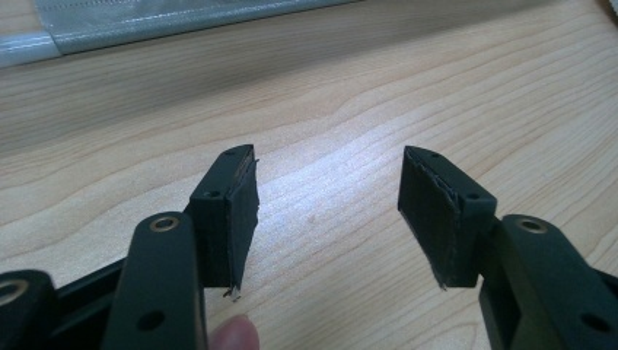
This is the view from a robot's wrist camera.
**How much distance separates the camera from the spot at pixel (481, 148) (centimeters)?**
The spot at pixel (481, 148) has a depth from the camera of 19.0 cm.

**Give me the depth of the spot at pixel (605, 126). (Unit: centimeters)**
The range from the camera to the spot at pixel (605, 126) is 23.2 cm.

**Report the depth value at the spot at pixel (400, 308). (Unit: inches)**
Looking through the camera, the spot at pixel (400, 308) is about 5.3 in away.

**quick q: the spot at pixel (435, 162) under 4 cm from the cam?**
no

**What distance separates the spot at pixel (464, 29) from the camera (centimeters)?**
Seen from the camera, the spot at pixel (464, 29) lies at a depth of 24.2 cm.

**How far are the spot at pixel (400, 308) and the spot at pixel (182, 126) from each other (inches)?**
From the spot at pixel (400, 308) to the spot at pixel (182, 126) it is 5.0 in.

